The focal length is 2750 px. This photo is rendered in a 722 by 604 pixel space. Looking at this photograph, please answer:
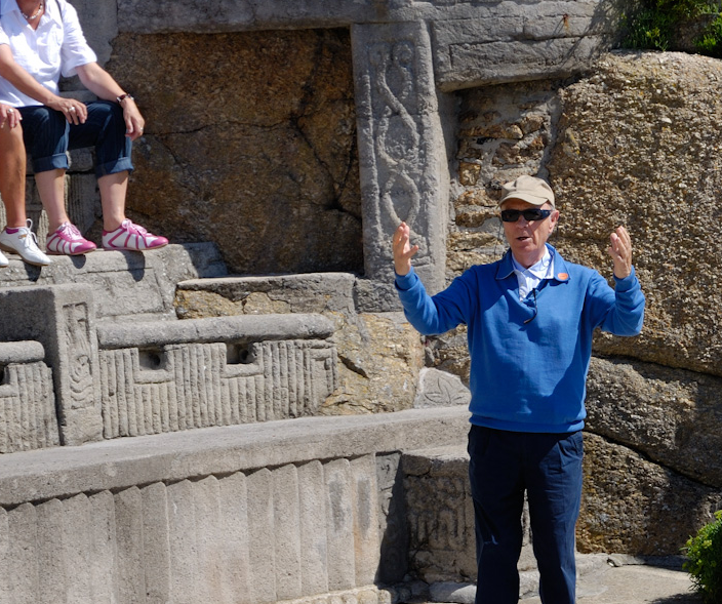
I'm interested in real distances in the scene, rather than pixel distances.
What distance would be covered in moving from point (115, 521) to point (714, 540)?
2.40m

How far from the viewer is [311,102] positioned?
12.7m

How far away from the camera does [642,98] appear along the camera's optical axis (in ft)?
40.4

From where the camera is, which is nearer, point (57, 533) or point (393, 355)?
point (57, 533)

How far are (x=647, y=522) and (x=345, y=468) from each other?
9.07 feet

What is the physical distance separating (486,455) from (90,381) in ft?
8.49

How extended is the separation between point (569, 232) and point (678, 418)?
0.98m

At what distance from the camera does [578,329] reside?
766 centimetres

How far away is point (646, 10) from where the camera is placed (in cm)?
1253

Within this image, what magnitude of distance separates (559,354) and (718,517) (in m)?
3.18

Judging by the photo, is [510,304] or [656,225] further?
[656,225]

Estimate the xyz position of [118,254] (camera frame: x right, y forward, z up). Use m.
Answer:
(-0.99, 11.27, 0.19)

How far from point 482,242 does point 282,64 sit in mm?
1222

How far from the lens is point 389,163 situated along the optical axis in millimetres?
12181

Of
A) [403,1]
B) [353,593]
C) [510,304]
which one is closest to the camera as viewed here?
[510,304]

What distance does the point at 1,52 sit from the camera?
1098 centimetres

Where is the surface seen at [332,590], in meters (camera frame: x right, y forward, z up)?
(-0.10, 10.11, -1.06)

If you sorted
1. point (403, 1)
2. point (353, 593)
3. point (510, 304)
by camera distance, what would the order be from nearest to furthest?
point (510, 304)
point (353, 593)
point (403, 1)

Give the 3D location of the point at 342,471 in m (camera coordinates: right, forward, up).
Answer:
(-0.07, 10.13, -0.62)

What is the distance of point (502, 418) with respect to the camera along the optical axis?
7.48 m

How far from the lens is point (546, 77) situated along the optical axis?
12395 mm

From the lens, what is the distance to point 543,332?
296 inches

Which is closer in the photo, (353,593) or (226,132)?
(353,593)
